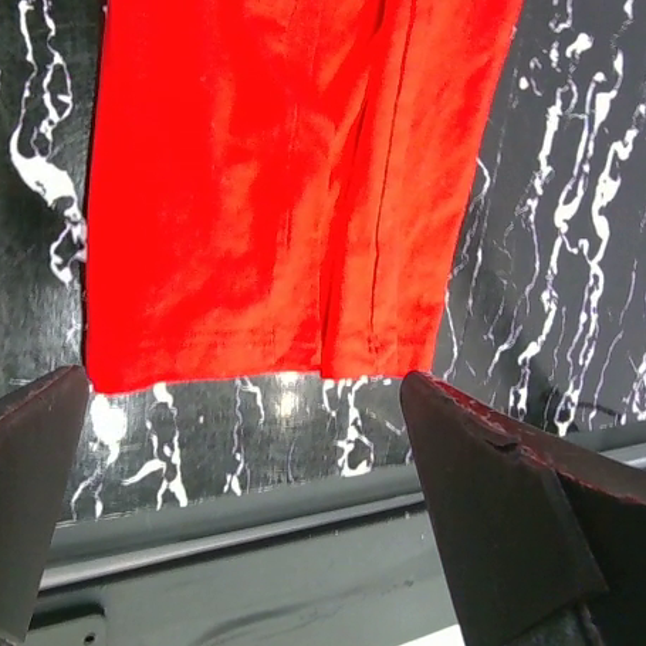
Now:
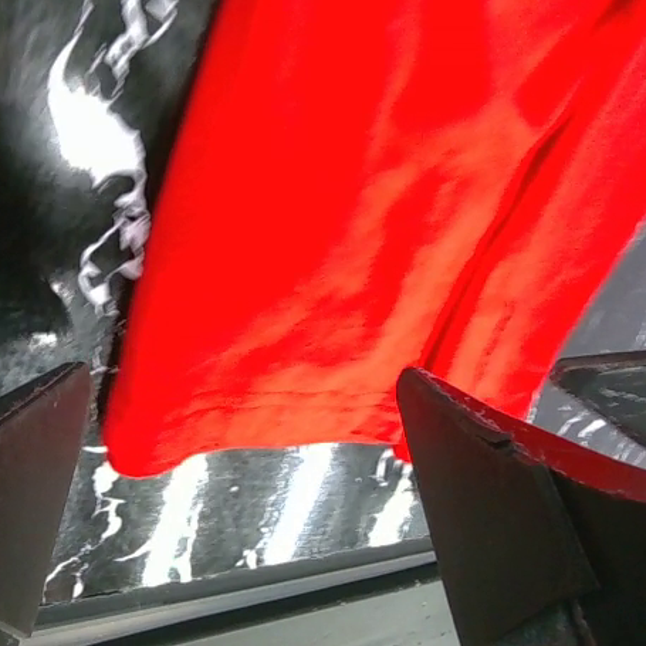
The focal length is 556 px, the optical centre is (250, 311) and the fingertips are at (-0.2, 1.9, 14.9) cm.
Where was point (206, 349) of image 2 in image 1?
[142, 301]
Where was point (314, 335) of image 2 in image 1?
[222, 286]
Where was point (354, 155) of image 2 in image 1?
[207, 158]
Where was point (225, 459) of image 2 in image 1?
[185, 393]
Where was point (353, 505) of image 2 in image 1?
[313, 434]
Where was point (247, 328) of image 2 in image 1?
[169, 286]
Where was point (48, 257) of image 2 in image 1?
[29, 254]
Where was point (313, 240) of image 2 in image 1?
[197, 218]
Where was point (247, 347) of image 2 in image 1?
[174, 299]
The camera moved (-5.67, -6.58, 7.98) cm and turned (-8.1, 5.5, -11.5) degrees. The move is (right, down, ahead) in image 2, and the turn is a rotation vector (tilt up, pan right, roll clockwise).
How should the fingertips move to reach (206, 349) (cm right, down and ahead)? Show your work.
Same point in image 1: (142, 301)
Lens distortion: small
With the camera's turn undone = (142, 301) rotated by (8.1, -5.5, 11.5) degrees = (96, 193)
Disparity in y = 193 - 349 = -156 px
Pixels from centre = 193 - 311 = -118 px
Depth = (focal length · move down - pixels from centre · move ahead) / disparity = (556 · (-6.58) - (-118) · 7.98) / (-156) = (-3658.48 - (-941.64)) / (-156) = -2716.84 / (-156) = 17.4 cm
Right of the camera = (x - centre x) · depth / focal length = (206 - 250) · 17.4 / 556 = -1.4 cm
Down from the camera = (y - centre y) · depth / focal length = (349 - 311) · 17.4 / 556 = 1.2 cm
Offset = (right, down, depth) - fingertips = (-1.4, 1.2, 17.4) - (-0.2, 1.9, 14.9) = (-1.2, -0.7, 2.5) cm
Is that point where the fingertips would close? no
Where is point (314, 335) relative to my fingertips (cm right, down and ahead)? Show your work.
Same point in image 1: (222, 286)
Lens distortion: small
With the camera's turn undone = (222, 286) rotated by (8.1, -5.5, 11.5) degrees = (181, 195)
Disparity in y = 195 - 335 = -140 px
Pixels from centre = 195 - 311 = -116 px
Depth = (focal length · move down - pixels from centre · move ahead) / disparity = (556 · (-6.58) - (-116) · 7.98) / (-140) = (-3658.48 - (-925.68)) / (-140) = -2732.8 / (-140) = 19.5 cm
Right of the camera = (x - centre x) · depth / focal length = (314 - 250) · 19.5 / 556 = 2.2 cm
Down from the camera = (y - centre y) · depth / focal length = (335 - 311) · 19.5 / 556 = 0.8 cm
Offset = (right, down, depth) - fingertips = (2.2, 0.8, 19.5) - (-0.2, 1.9, 14.9) = (2.4, -1.1, 4.6) cm
Is that point where the fingertips would close? no
